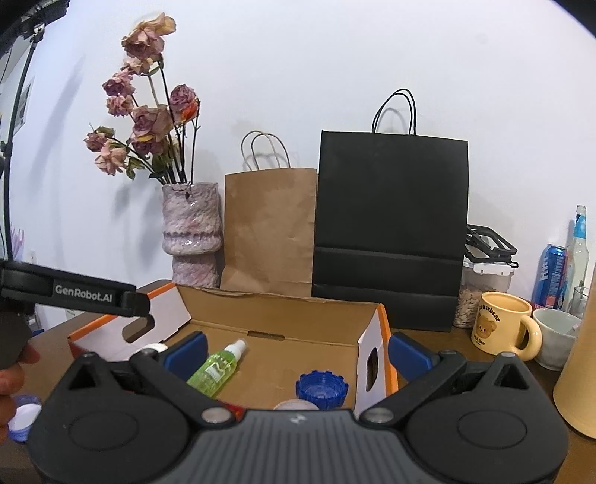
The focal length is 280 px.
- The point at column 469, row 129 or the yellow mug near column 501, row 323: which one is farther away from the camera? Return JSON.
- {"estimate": "point at column 469, row 129"}
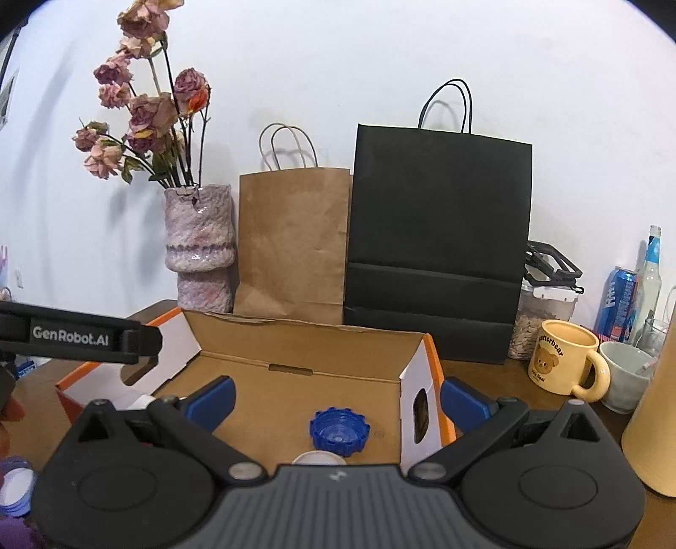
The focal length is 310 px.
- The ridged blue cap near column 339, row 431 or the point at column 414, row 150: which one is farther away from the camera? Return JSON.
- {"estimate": "point at column 414, row 150"}
